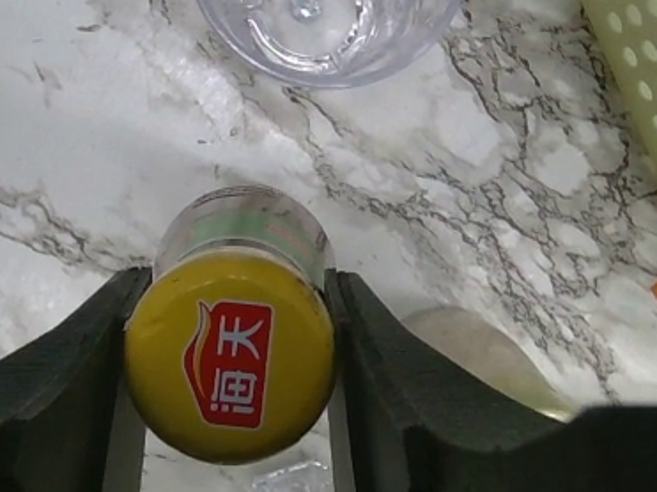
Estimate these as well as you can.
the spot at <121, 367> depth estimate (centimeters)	11
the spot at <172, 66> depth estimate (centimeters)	28
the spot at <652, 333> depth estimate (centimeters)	32
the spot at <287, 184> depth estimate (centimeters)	29
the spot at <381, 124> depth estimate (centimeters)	29
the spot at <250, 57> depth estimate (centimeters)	27
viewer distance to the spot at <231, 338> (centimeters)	11
